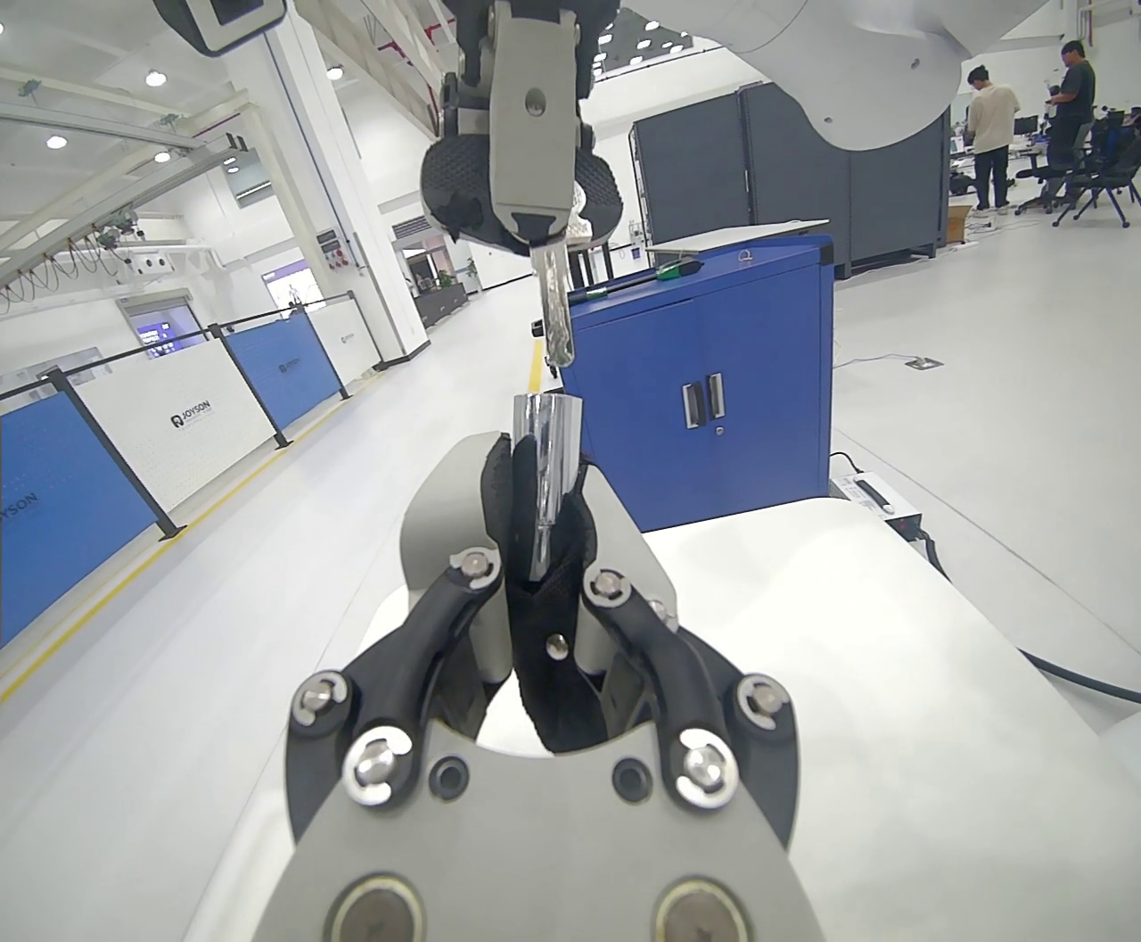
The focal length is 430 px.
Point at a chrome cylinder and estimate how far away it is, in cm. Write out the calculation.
Pixel: (545, 417)
Edge pixels: (547, 393), (547, 569)
Span in the image = 569 − 393 = 176 px
Actual span ≈ 4.6 cm
Distance = focal length × actual span ÷ span in the image = 430 × 4.6 ÷ 176 = 11.2 cm
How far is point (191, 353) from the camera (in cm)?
319.3
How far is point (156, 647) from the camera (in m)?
1.699
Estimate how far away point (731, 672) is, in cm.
7.9
